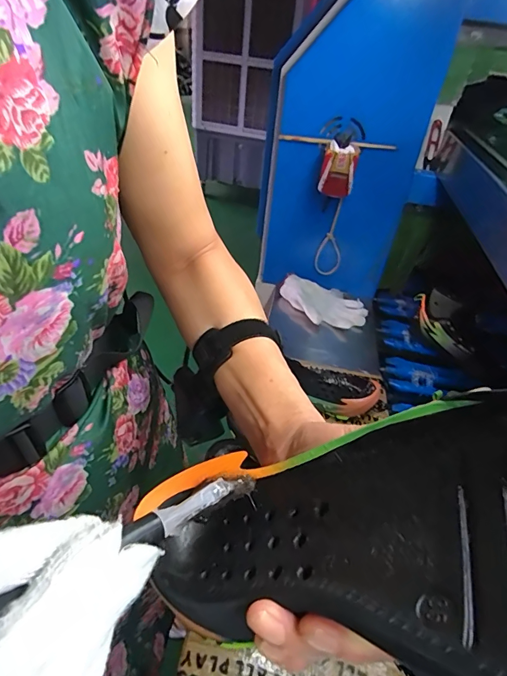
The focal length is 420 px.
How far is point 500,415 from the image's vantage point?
15.1cm

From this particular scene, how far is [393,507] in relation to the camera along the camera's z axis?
171 millimetres

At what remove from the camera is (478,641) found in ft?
0.390

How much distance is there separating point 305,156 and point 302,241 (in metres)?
0.181

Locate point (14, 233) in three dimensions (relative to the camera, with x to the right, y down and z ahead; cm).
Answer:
(-10.0, -4.4, 17.4)

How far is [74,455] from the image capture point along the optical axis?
0.311m

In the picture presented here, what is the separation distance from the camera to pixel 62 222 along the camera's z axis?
19.3 cm

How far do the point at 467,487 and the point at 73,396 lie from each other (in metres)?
0.260

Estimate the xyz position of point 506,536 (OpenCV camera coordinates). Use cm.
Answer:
(8.2, 6.4, 13.4)

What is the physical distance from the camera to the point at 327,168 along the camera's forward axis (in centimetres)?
78.0

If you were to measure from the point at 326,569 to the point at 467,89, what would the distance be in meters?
0.915

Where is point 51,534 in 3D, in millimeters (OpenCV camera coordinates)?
(-84, 82, 174)

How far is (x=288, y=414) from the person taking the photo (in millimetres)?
263

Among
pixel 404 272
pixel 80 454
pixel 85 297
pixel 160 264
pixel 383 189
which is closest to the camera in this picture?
pixel 85 297

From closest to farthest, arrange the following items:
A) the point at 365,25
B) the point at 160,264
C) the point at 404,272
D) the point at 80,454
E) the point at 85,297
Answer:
the point at 85,297 < the point at 80,454 < the point at 160,264 < the point at 365,25 < the point at 404,272

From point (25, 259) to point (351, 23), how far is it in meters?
0.797

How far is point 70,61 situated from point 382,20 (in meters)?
0.744

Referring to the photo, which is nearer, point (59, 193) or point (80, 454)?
point (59, 193)

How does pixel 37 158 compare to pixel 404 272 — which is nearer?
pixel 37 158

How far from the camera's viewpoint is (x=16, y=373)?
8.26 inches

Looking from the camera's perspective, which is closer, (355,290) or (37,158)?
(37,158)

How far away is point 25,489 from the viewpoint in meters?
0.280

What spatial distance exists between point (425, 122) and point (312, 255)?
339 mm
